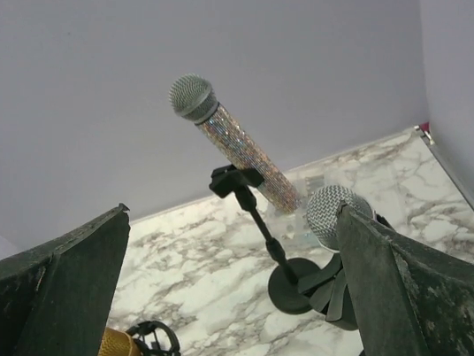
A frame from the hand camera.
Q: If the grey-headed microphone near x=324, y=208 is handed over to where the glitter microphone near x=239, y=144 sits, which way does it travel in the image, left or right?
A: left
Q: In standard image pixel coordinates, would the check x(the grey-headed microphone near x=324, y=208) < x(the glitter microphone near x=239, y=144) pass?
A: no
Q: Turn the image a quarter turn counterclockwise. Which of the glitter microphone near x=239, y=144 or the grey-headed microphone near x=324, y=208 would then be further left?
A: the glitter microphone
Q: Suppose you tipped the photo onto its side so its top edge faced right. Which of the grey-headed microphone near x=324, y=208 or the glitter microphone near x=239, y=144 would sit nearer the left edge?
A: the grey-headed microphone
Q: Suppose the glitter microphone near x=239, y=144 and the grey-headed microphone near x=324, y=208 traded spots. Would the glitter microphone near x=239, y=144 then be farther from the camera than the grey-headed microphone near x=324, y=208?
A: no
